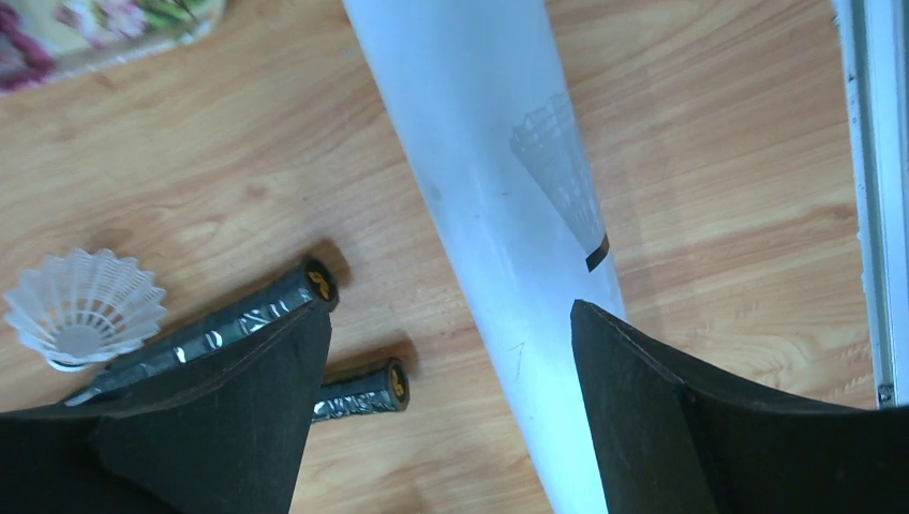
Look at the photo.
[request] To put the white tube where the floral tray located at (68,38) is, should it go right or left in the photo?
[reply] Left.
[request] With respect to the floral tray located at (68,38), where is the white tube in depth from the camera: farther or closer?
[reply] Closer.
